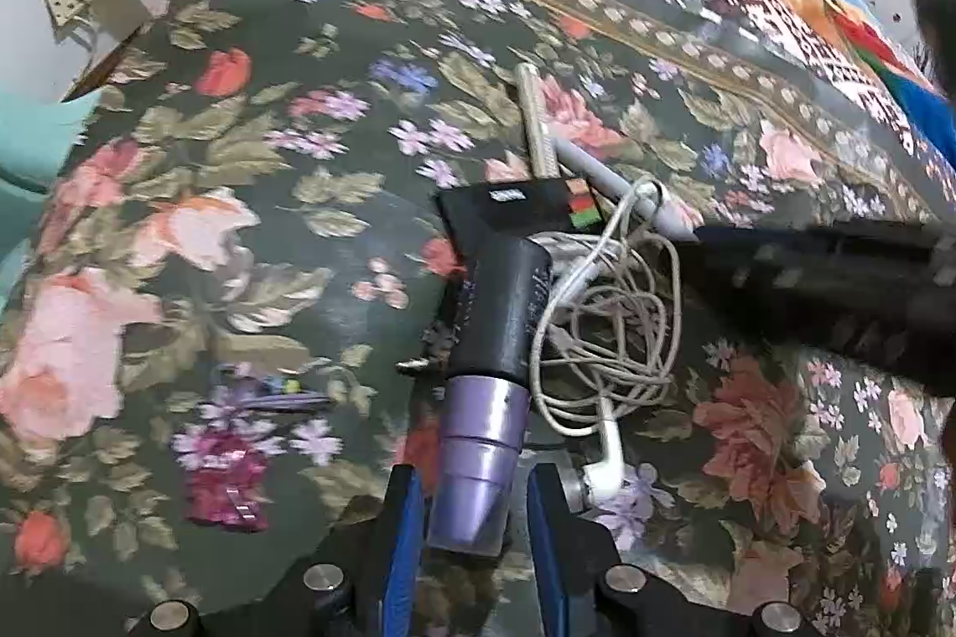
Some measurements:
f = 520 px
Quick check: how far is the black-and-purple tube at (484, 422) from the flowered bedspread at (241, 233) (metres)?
0.087 m
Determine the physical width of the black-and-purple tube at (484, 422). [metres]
0.019 m
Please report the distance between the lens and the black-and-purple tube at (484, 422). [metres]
0.108 m
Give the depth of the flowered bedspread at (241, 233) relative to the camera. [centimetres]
13.3 cm
